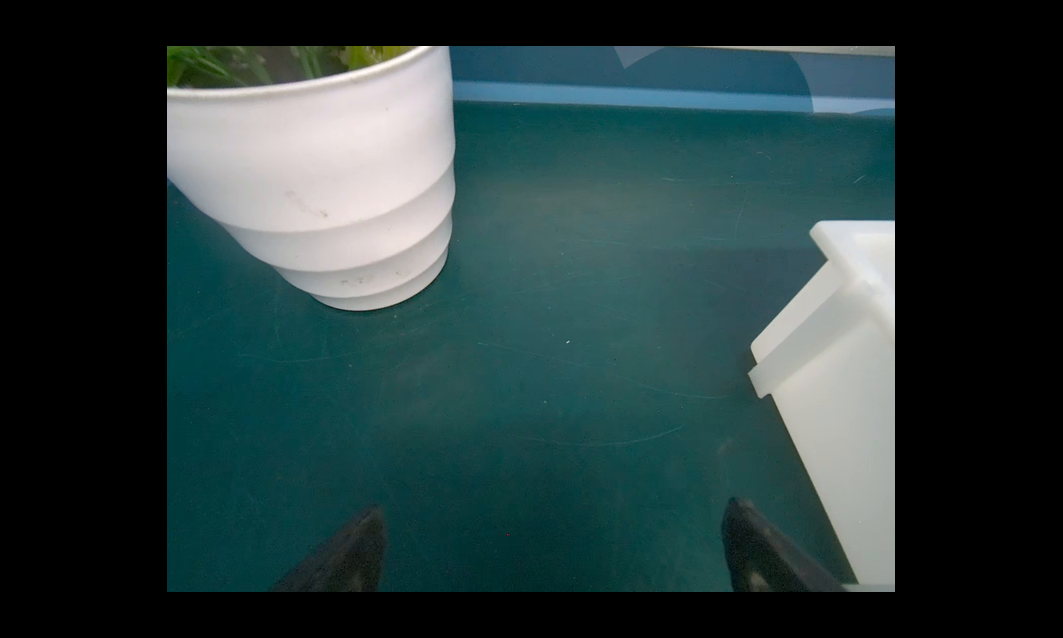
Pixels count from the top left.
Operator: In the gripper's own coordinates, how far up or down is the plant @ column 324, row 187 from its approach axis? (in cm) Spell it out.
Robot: Up by seven centimetres
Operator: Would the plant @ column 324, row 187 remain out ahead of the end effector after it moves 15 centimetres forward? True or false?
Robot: False
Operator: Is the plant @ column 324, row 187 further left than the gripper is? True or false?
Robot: True
